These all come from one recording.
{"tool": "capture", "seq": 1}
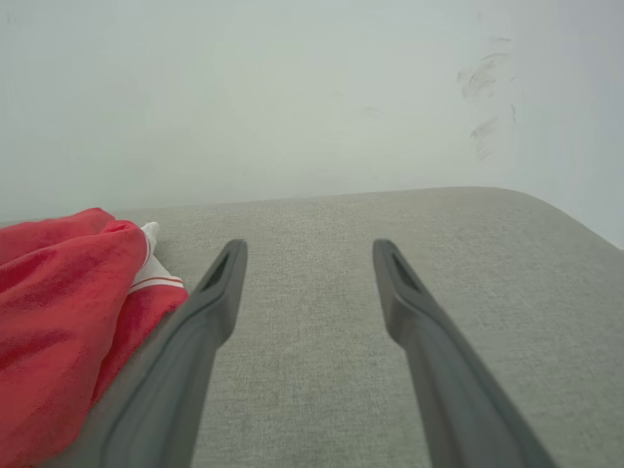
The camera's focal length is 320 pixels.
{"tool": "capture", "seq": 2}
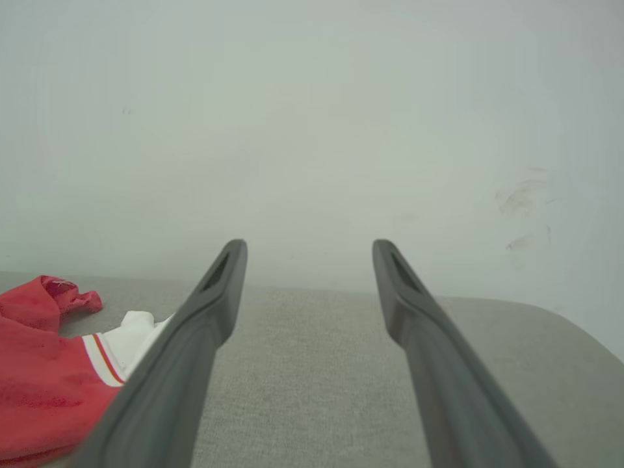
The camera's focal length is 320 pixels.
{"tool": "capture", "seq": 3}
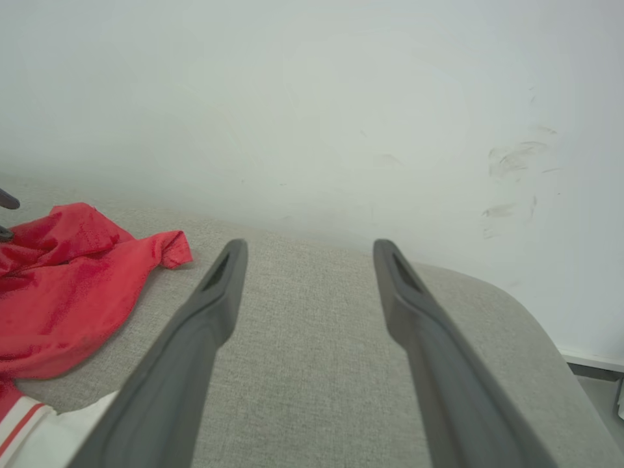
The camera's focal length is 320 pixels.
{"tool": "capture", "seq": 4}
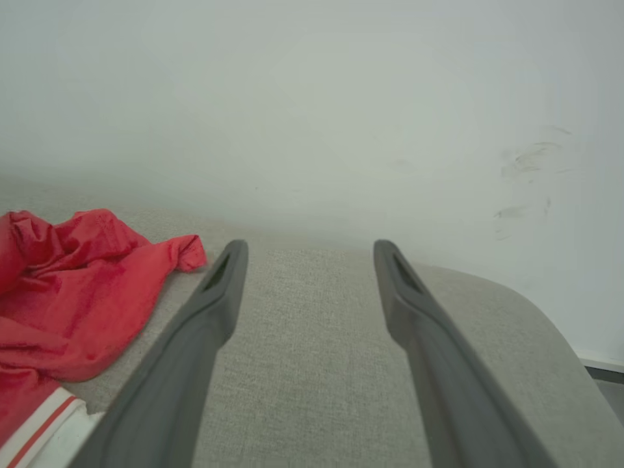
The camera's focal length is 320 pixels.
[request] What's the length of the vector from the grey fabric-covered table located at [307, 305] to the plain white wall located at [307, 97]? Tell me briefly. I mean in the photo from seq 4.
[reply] 12.4 in or so.
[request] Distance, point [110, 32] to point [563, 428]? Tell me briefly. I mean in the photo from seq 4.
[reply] Around 27.4 in.
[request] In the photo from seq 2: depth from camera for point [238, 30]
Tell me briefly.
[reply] Roughly 20.3 in from the viewpoint.
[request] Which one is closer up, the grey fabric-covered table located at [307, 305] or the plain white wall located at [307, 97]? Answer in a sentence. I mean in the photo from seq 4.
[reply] The nearer one is the grey fabric-covered table.
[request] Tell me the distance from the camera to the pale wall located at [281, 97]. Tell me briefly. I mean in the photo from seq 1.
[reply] Around 20.3 in.
